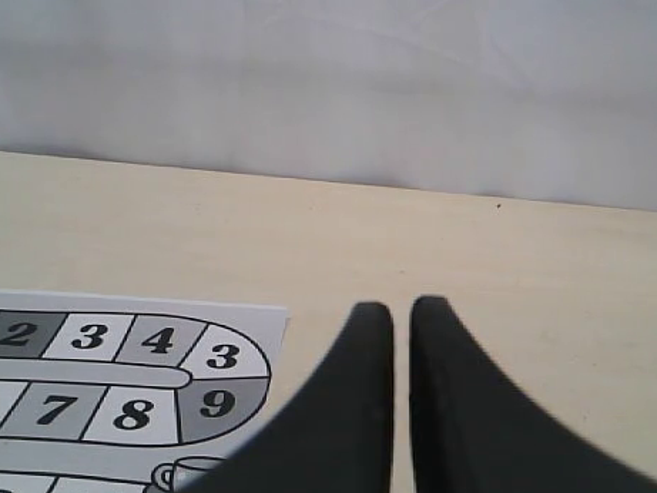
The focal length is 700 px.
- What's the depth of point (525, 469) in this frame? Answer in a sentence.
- Measured from the camera, point (525, 469) is 6.6 cm away.
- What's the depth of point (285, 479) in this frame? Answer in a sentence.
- Measured from the camera, point (285, 479) is 6.6 cm away.
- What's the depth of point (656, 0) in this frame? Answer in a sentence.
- Measured from the camera, point (656, 0) is 60.2 cm away.
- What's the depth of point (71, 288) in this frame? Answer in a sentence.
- Measured from the camera, point (71, 288) is 53.5 cm away.
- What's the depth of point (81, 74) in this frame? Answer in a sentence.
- Measured from the camera, point (81, 74) is 70.4 cm away.
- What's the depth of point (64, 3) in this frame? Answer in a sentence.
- Measured from the camera, point (64, 3) is 67.0 cm away.
